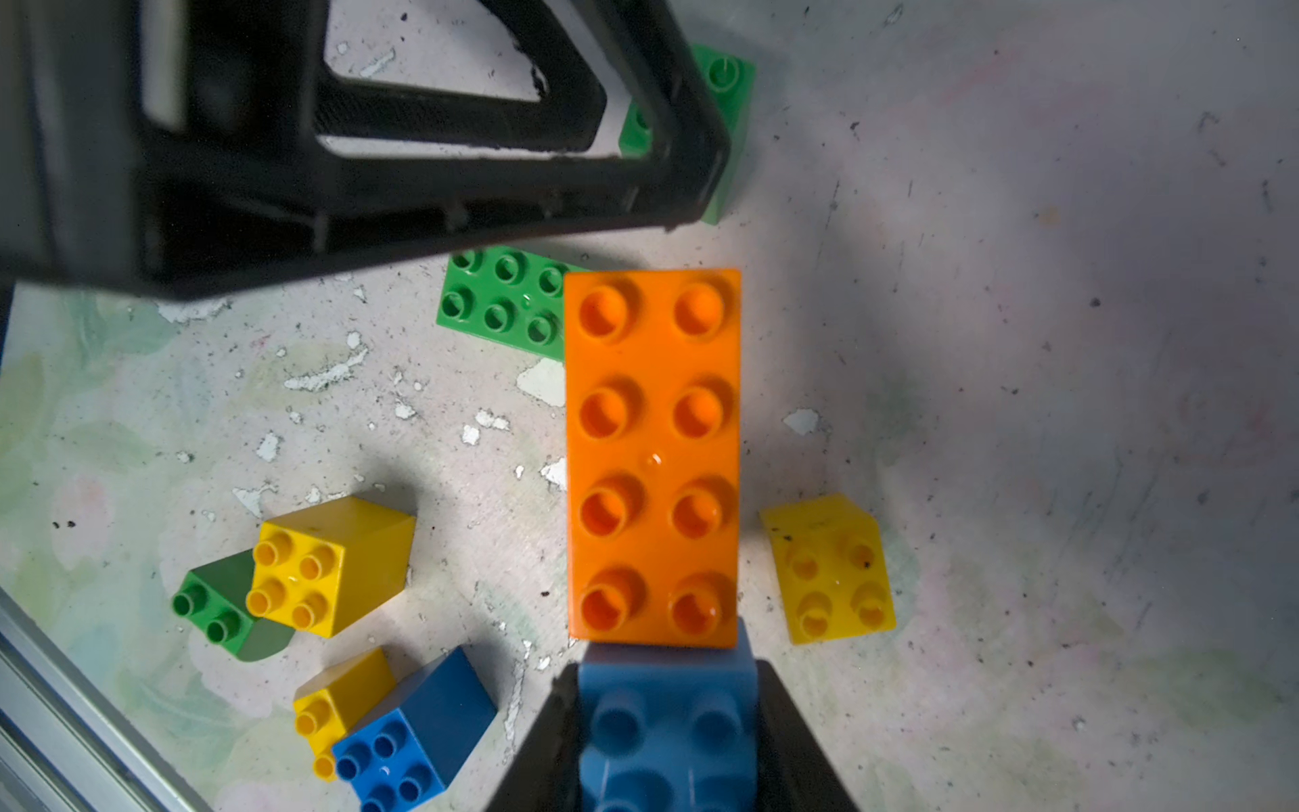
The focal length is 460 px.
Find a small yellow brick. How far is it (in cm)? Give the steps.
Location: (827, 548)
Opposite edges: (779, 580), (883, 557)
Apparent size = √((883 − 779)² + (580 − 557)²) = 107 px
Actual size ≈ 3.2 cm
Depth = focal length × actual size ÷ apparent size = 460 × 3.2 ÷ 107 = 13.8 cm
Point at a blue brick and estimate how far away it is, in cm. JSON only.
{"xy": [403, 754], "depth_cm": 15.7}
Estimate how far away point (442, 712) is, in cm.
17.0
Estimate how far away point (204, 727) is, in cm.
21.1
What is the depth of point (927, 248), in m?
0.167
